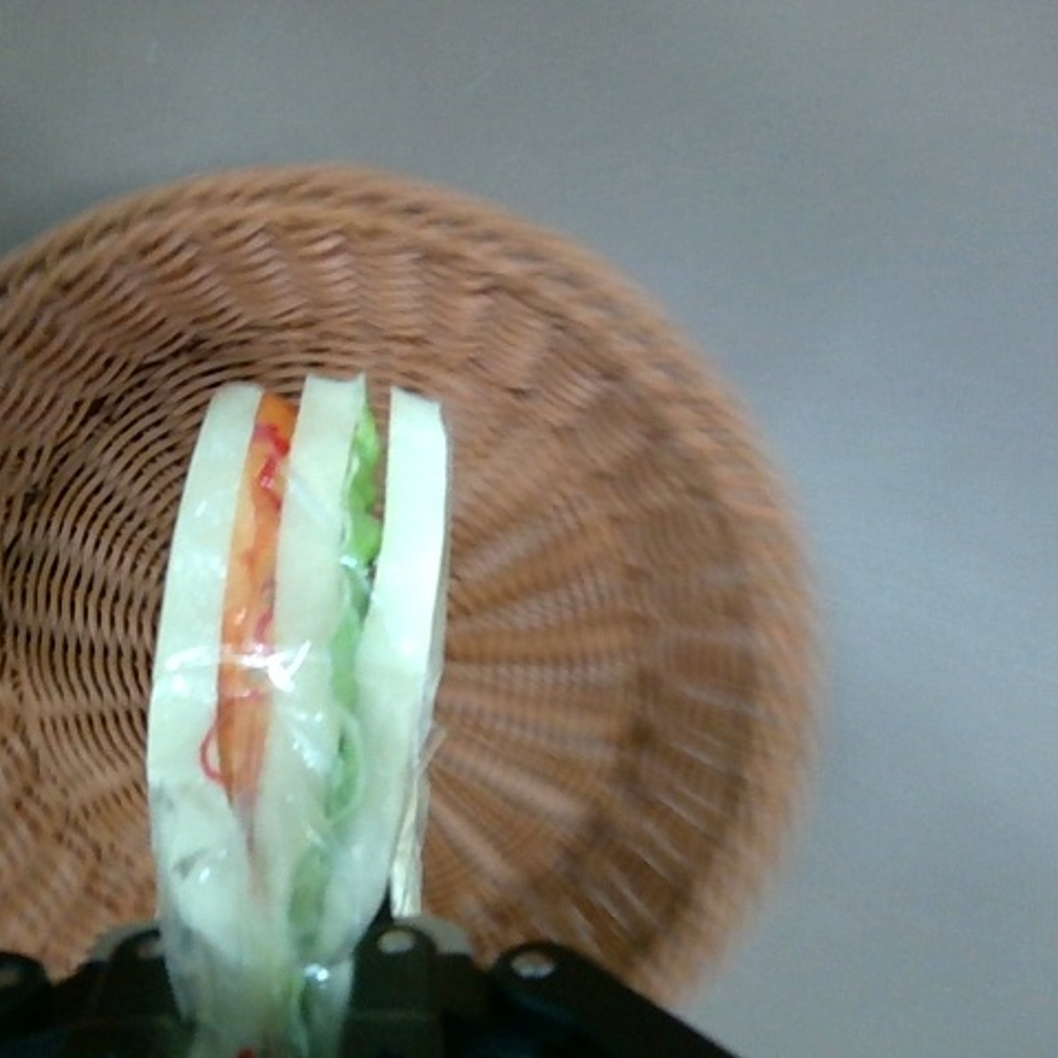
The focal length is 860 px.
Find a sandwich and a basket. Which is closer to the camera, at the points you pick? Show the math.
Sandwich: pixel (298, 655), depth ≈ 12.0 cm
Basket: pixel (627, 710), depth ≈ 28.1 cm
Compare the depths: 12.0 < 28.1
Closer: sandwich
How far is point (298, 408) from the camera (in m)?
0.139
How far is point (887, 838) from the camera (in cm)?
30.0
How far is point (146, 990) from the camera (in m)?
0.103
